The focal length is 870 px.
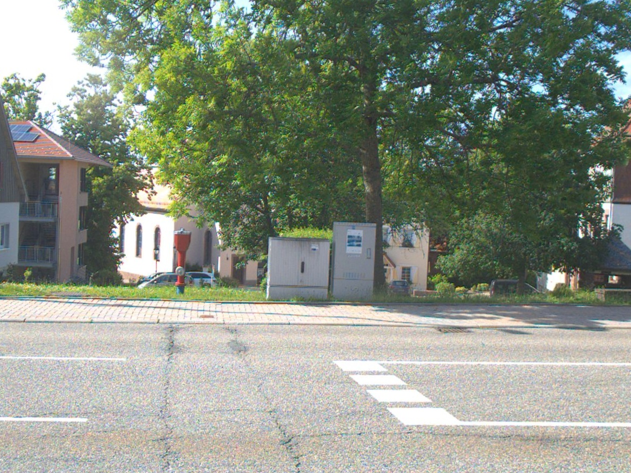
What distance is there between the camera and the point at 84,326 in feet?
40.9

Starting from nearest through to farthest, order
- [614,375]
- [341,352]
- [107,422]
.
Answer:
1. [107,422]
2. [614,375]
3. [341,352]

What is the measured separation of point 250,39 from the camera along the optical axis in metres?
15.1

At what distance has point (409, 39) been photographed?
16096 mm

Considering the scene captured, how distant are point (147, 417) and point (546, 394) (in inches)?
154

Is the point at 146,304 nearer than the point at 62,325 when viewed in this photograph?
No

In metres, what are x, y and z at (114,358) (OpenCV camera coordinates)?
(-2.26, 1.31, 9.65)

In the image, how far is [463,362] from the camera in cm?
1020

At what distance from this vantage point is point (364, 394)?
26.4 ft

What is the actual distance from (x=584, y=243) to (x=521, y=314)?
118 ft

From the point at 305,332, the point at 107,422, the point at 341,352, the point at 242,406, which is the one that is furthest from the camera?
the point at 305,332

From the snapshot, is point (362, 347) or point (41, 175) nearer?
point (362, 347)

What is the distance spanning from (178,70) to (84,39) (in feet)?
12.3

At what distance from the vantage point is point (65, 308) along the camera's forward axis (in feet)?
46.3

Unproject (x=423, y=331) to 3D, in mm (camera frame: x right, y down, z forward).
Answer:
(1589, 1335, 12953)

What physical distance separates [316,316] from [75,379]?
6229 millimetres

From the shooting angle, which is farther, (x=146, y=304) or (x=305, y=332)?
(x=146, y=304)

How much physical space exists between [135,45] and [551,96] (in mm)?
8732

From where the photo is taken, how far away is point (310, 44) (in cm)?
1655

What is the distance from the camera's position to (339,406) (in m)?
7.62

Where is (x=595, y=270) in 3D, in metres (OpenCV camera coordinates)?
(16.36, 1.94, 52.43)

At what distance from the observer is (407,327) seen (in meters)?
13.3

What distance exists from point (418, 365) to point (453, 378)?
2.60ft
